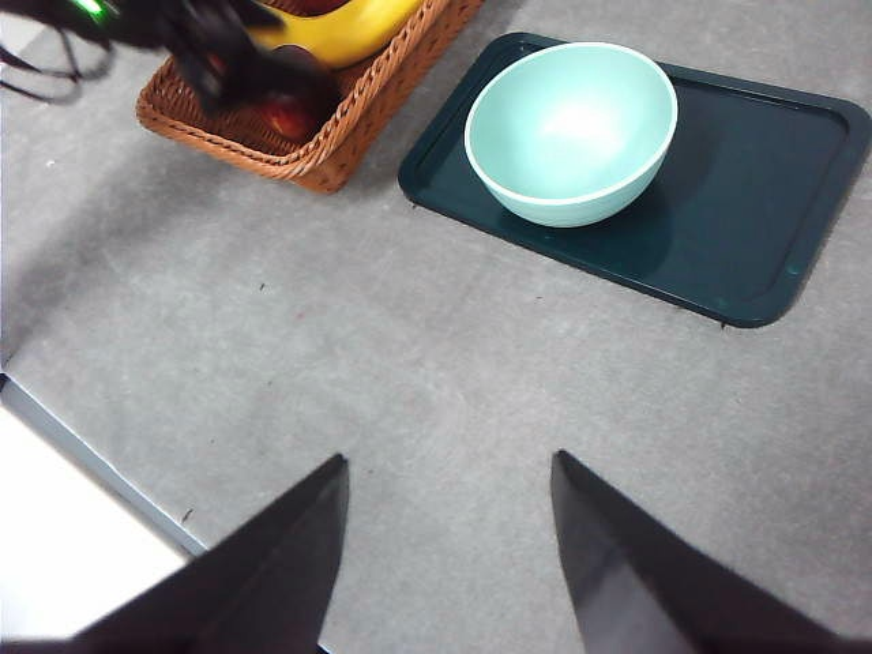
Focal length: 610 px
- gap fingertips the black tray at [722, 237]: 0.295 m
- gripper line-up move for the teal bowl at [570, 130]: right: 0.081 m, up: 0.045 m
- wrist image vertical delta from the gripper axis to the banana at [356, 30]: up: 0.111 m
